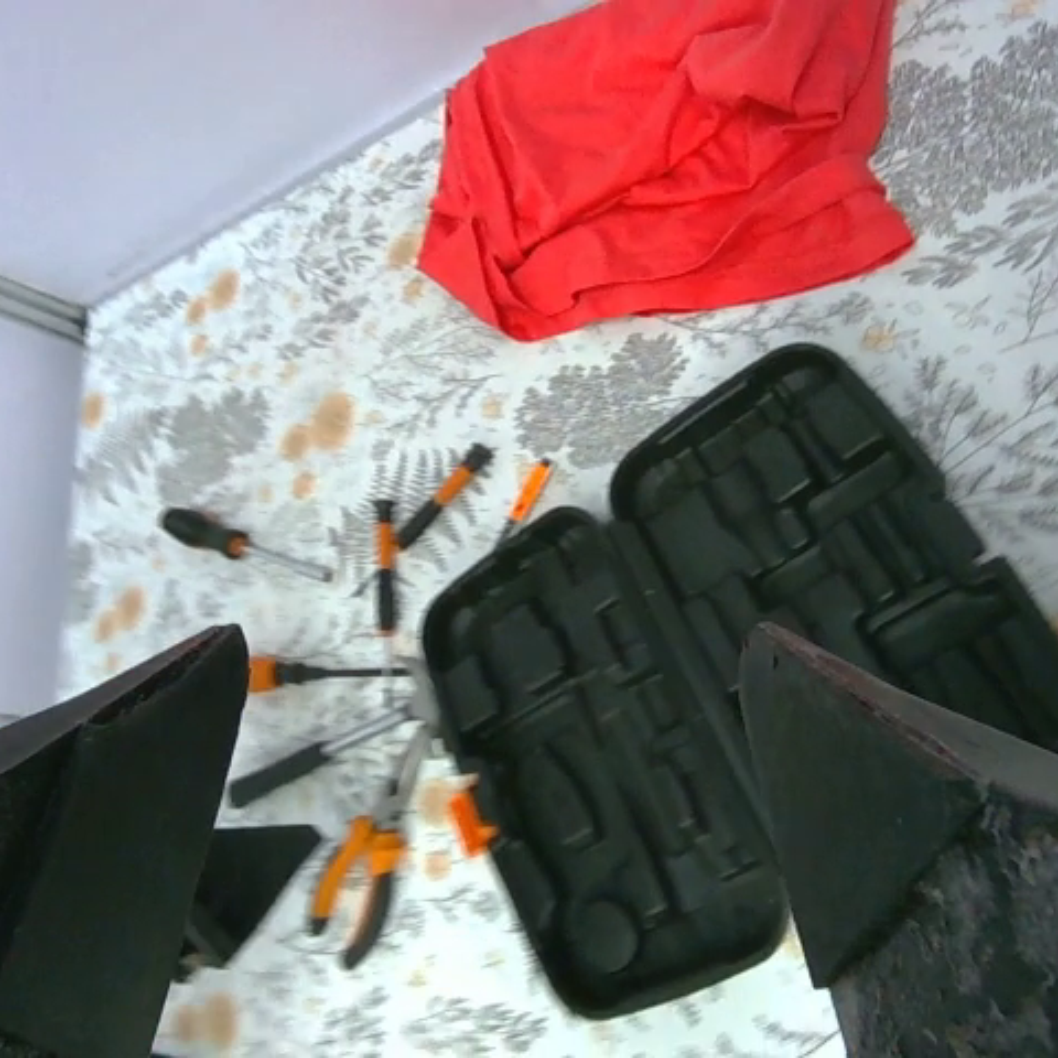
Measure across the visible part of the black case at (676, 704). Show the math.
Real span: about 29.0 cm
Edges: (478, 809), (979, 544)
Apparent span = sqrt((979 - 478)^2 + (809 - 544)^2) = 567 px
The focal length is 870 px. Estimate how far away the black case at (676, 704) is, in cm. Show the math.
Depth = focal length * real span / apparent span = 870 * 29.0 / 567 = 44.5 cm
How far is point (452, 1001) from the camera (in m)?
0.513
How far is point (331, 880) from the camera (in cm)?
57.0
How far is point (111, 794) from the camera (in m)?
0.098
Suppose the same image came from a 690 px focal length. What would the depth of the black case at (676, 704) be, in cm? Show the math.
Depth = focal length * real span / apparent span = 690 * 29.0 / 567 = 35.3 cm
